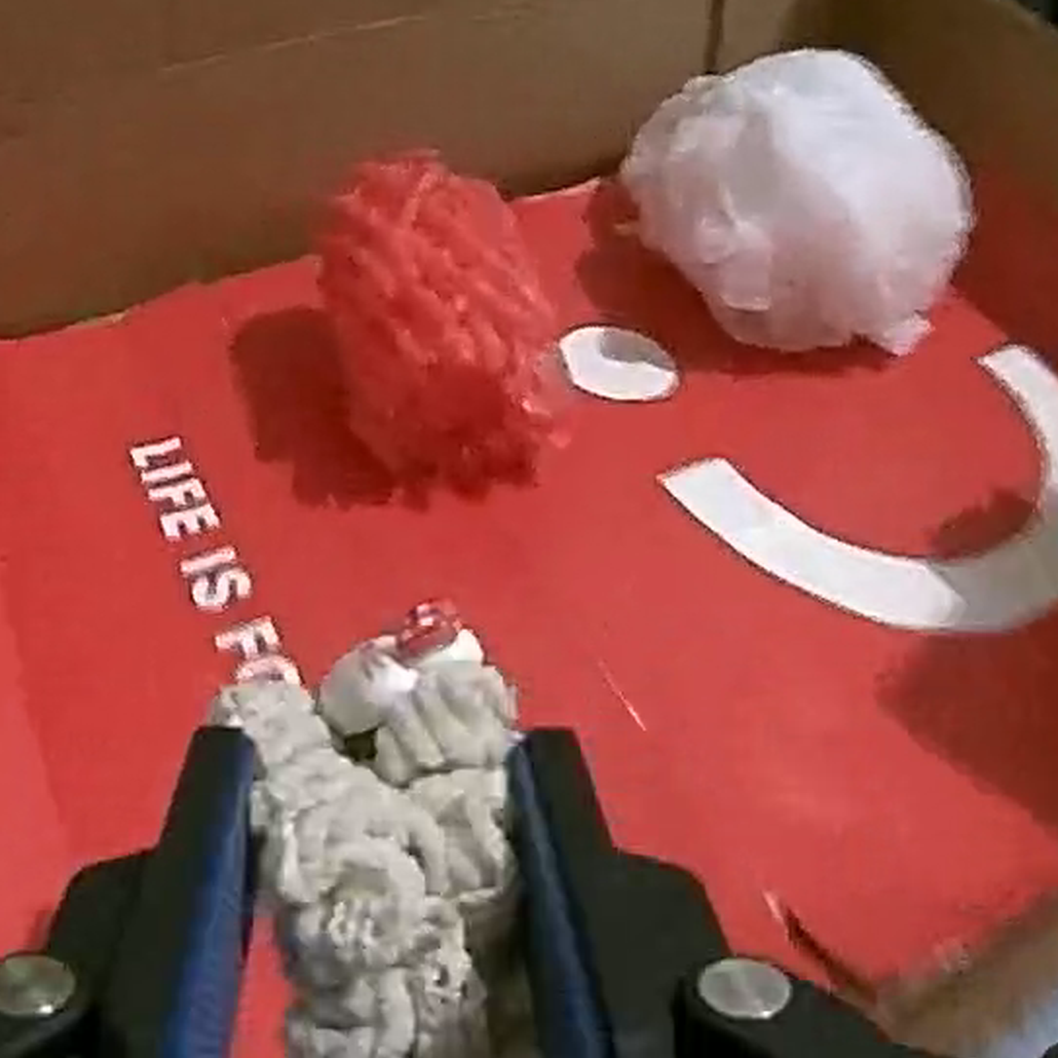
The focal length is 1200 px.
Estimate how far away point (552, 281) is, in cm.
33.2
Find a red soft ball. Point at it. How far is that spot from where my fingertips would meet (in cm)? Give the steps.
Where the fingertips would meet: at (379, 772), depth ≈ 13.1 cm
Red soft ball: at (437, 310), depth ≈ 24.6 cm
Ahead = object depth - fingertip depth = 24.6 - 13.1 = 11.5 cm
Right of the fingertips ≈ 1.2 cm
Down from the fingertips ≈ -6.6 cm
Straight-line distance = √(ahead² + right² + down²) = √(11.5² + 1.2² + (-6.6)²) = 13.3 cm
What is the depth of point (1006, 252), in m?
0.33
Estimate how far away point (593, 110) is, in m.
0.35
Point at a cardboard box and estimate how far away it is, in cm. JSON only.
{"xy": [80, 63], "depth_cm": 27.4}
